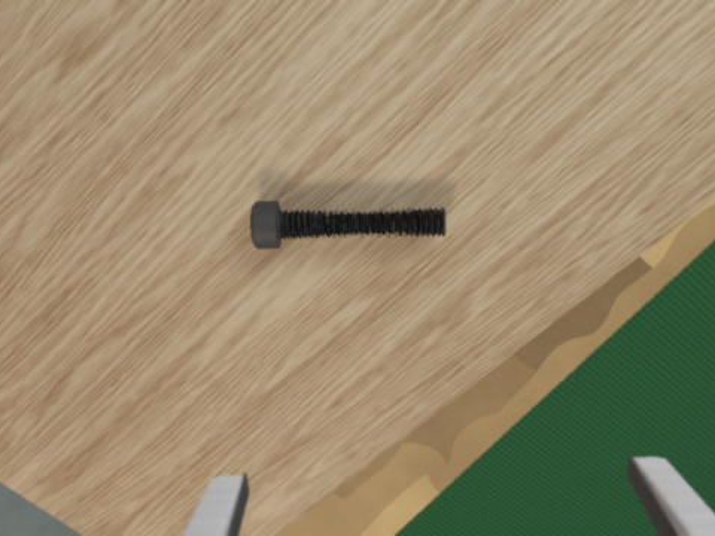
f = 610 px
I need to know: is pixel (432,338) nearer the camera than pixel (386,94) is? Reply YES or NO.
NO
Is pixel (557,401) in excess of 200 centimetres from the lens? Reply YES or NO.
NO
From the camera's point of view, is the bolt @ (337,224) more than 20 centimetres away? Reply YES or NO.
YES
Please verify whether the lens is less than 57 centimetres from pixel (87,79). Reply YES or NO.
YES
How far is pixel (468,350) from me, looking through this camera? No need to be exact. Don't use digits.
forty-five centimetres
Of pixel (197,14) and pixel (164,393), which has the smaller depth?
pixel (197,14)
